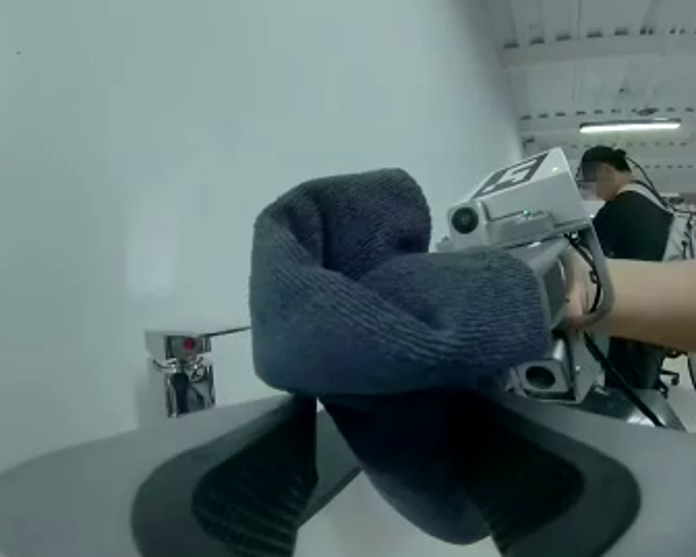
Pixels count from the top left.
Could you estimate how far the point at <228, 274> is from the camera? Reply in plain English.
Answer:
From where the picture was taken, the point at <228, 274> is about 13.1 inches away.
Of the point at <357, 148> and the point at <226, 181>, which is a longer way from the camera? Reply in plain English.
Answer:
Comparing the point at <357, 148> with the point at <226, 181>, the object at greater depth is the point at <357, 148>.
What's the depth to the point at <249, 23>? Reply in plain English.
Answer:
Relative to the camera, the point at <249, 23> sits at a depth of 12.1 inches.
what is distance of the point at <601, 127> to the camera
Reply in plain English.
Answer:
In this image, the depth of the point at <601, 127> is roughly 108.5 inches.
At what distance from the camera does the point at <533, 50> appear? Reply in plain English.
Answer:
The point at <533, 50> lies at roughly 77.7 inches from the camera.
